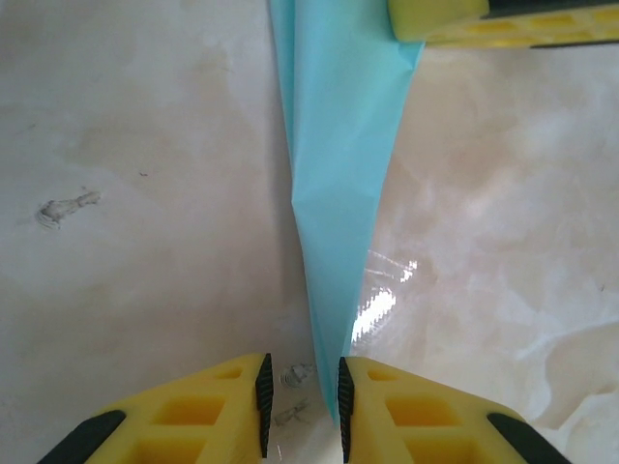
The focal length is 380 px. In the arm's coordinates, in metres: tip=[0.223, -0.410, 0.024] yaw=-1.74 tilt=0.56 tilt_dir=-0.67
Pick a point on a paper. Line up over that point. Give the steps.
Paper: at (344, 68)
Going straight down, the gripper lands at: (296, 362)
Error right in the picture ≈ 0.010 m
Error up in the picture ≈ 0.079 m
Picture right, in the arm's axes = (cos(yaw), sin(yaw)) = (cos(-1.74), sin(-1.74)) = (-0.168, -0.986)
Picture up, in the arm's axes = (-sin(yaw), cos(yaw)) = (0.986, -0.168)
Move = error right · picture right + error up · picture up = 0.010 · (-0.168, -0.986) + 0.079 · (0.986, -0.168) = (0.076, -0.023) m
Goal = tip + move = (0.223, -0.410) + (0.076, -0.023) = (0.299, -0.433) m
Distance to move = √(0.076² + (-0.023)²) = 0.079 m
Lined up already (within 0.02 m)? 0.079 ≥ 0.02, so no
